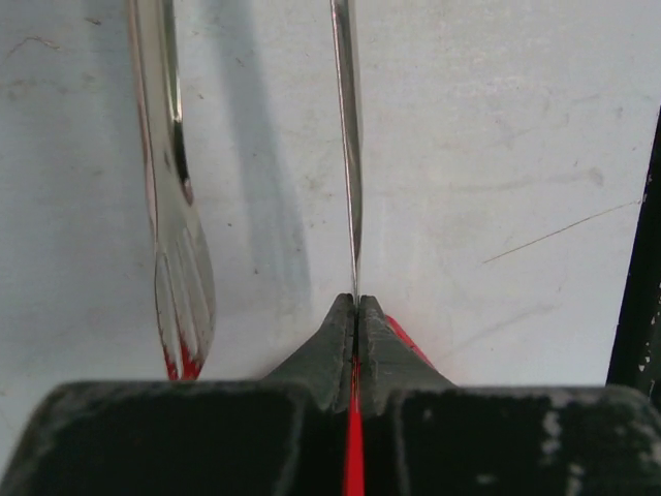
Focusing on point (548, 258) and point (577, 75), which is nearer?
point (577, 75)

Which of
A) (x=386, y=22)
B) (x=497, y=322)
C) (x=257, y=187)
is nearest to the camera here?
(x=386, y=22)

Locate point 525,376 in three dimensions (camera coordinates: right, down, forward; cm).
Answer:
(10.4, 6.9, 22.9)

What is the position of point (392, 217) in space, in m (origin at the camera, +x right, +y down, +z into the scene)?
(0.028, -0.013, 0.193)

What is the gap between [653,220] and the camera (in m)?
0.20

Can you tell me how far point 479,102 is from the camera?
17.5cm

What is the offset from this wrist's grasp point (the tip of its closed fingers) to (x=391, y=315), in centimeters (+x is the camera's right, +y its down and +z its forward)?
(2.1, 1.4, 6.3)

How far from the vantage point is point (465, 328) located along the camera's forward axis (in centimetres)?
21.6

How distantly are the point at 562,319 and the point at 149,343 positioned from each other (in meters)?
0.20

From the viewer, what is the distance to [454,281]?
206mm

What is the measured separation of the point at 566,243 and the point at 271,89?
0.485 ft

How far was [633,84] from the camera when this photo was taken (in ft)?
0.57

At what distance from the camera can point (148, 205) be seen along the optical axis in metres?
0.19

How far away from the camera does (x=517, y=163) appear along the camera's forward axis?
18.5 centimetres

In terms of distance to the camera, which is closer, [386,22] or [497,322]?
[386,22]

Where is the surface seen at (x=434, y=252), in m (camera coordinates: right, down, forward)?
(0.048, 0.002, 0.200)

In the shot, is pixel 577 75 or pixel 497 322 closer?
pixel 577 75

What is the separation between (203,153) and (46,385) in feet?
0.46

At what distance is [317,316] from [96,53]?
13.7cm

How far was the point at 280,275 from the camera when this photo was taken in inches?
7.95

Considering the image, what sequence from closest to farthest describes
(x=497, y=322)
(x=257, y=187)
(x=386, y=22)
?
1. (x=386, y=22)
2. (x=257, y=187)
3. (x=497, y=322)

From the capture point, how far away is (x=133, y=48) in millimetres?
163

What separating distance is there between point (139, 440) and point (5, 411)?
250 mm

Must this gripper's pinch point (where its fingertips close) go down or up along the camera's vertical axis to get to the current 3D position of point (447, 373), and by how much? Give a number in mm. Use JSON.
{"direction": "down", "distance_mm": 47}

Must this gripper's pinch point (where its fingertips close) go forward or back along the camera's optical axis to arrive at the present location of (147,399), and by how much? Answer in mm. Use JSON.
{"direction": "back", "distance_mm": 114}

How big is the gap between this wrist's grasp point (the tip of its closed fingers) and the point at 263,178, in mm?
69

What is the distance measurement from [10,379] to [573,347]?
0.913 ft
